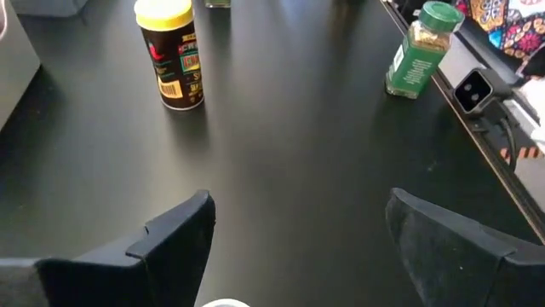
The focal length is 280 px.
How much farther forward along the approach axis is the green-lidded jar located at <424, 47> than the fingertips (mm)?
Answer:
The green-lidded jar located at <424, 47>: 236 mm.
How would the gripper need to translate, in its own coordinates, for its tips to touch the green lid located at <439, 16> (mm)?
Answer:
Looks like 161 mm right, 96 mm up and 222 mm forward.
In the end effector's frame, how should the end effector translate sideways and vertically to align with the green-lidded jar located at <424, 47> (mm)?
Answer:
The in-plane displacement from the gripper axis to the green-lidded jar located at <424, 47> amounts to 157 mm right and 67 mm up.
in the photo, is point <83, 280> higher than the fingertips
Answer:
No.
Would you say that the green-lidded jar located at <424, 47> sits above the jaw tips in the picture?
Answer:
Yes.
